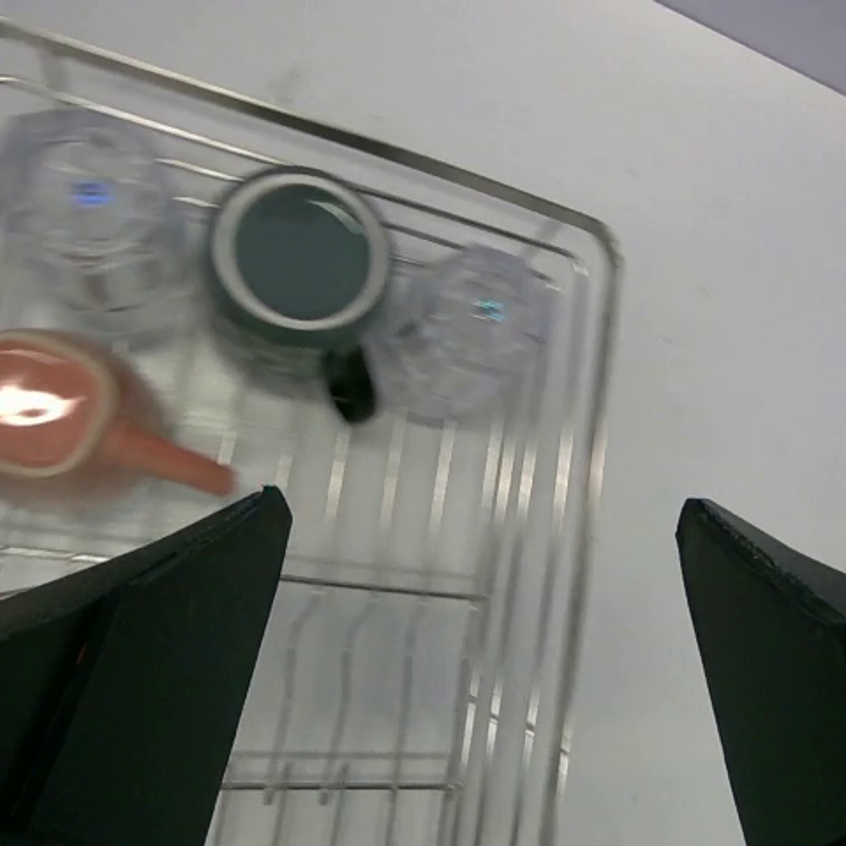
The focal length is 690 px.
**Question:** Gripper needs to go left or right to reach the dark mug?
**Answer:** left

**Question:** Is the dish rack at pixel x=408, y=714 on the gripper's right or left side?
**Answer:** left

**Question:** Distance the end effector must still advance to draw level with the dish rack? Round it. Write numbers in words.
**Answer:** five centimetres

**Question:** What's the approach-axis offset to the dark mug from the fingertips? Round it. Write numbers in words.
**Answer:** seventeen centimetres

